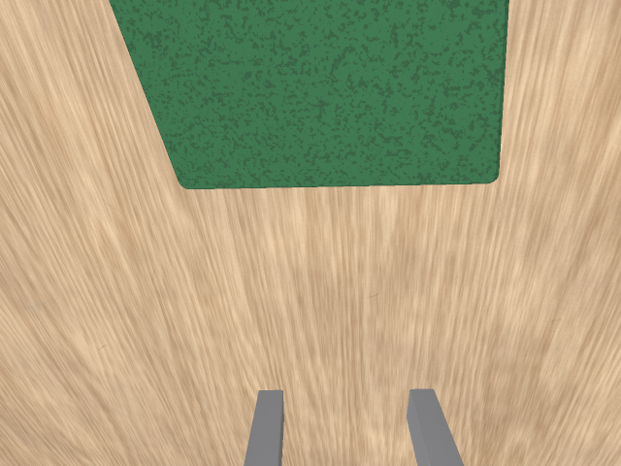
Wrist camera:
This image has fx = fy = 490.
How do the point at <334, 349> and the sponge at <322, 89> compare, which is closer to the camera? The sponge at <322, 89>
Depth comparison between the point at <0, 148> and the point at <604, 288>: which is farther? The point at <0, 148>
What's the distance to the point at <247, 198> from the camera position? 21.2 centimetres
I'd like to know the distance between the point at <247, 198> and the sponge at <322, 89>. 8.0 centimetres
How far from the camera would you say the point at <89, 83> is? 19.6 centimetres
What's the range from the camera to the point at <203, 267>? 24.7 centimetres
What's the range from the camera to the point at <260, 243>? 22.7 centimetres
